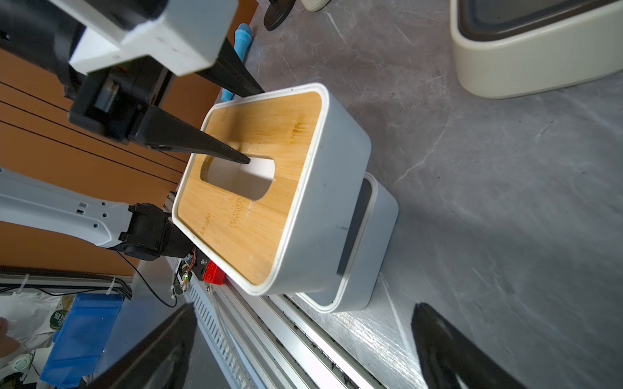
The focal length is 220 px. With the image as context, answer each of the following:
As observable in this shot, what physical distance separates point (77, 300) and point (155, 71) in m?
0.79

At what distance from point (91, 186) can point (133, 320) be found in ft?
1.18

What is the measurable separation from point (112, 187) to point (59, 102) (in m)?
0.22

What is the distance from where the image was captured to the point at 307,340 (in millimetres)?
264

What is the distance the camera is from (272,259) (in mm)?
125

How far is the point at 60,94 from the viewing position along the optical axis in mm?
504

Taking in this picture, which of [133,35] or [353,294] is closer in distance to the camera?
[133,35]

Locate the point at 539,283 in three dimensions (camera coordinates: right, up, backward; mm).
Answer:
(164, -60, -165)

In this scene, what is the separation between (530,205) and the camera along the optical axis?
0.18 metres

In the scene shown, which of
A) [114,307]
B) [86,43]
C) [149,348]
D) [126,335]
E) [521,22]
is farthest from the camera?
[114,307]

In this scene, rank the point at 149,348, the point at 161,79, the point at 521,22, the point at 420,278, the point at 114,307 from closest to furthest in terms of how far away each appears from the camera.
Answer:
the point at 149,348 → the point at 161,79 → the point at 521,22 → the point at 420,278 → the point at 114,307

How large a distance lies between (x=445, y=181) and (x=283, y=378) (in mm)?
272

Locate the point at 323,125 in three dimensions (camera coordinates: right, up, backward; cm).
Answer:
(0.7, 3.7, -12.7)

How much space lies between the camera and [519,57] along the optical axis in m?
0.17

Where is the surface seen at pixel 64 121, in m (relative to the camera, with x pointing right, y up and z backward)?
(-0.611, 0.168, -0.520)

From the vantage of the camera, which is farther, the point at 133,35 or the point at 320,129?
the point at 320,129

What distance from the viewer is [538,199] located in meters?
0.18

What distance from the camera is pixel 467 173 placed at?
8.35 inches

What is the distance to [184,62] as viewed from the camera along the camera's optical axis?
84mm

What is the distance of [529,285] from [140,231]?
52.1 centimetres

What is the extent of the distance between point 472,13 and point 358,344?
11.57 inches

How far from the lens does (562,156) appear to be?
0.581 ft

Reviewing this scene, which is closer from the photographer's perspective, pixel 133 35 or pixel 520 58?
pixel 133 35
